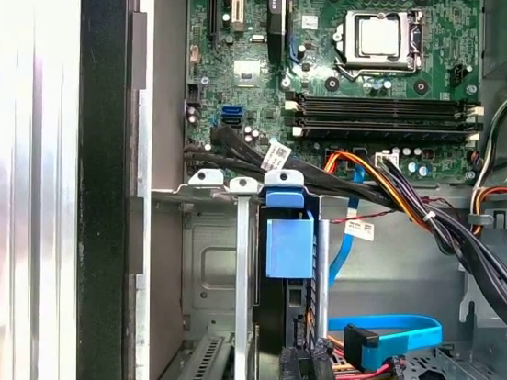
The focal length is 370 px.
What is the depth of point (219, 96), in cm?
29.6
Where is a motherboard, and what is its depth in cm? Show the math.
Position in the image: (372, 76)
Edge pixels: (186, 89), (478, 89)
Apparent size = 478 - 186 = 292 px
Actual size: about 24.0 cm
Depth = focal length * actual size / apparent size = 370 * 24.0 / 292 = 30.4 cm
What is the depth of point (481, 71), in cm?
31.3
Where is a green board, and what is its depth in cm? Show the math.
Position in the image: (450, 18)
Edge pixels: (186, 80), (478, 80)
Apparent size = 478 - 186 = 292 px
Actual size: about 24.3 cm
Depth = focal length * actual size / apparent size = 370 * 24.3 / 292 = 30.8 cm
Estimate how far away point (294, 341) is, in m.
0.17
